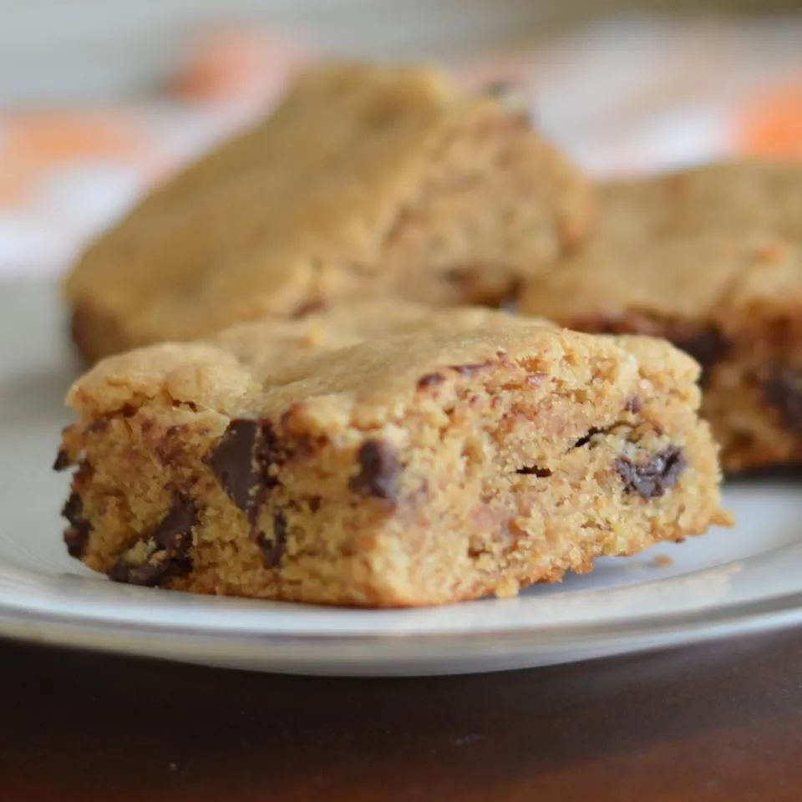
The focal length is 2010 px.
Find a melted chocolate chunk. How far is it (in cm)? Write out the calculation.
Pixel: (246, 463)
Edge pixels: (248, 420), (251, 522)
Apparent size = √((251 - 248)² + (522 - 420)²) = 102 px
Real size ≈ 1.0 cm
Depth = focal length · real size / apparent size = 2010 · 1.0 / 102 = 19.7 cm
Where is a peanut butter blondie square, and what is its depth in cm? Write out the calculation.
Pixel: (387, 459)
Edge pixels: (56, 464), (713, 444)
Apparent size = √((713 - 56)² + (464 - 444)²) = 657 px
Real size ≈ 6.7 cm
Depth = focal length · real size / apparent size = 2010 · 6.7 / 657 = 20.5 cm
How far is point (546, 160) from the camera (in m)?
0.299
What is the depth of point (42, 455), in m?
0.255
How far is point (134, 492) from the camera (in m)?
0.213
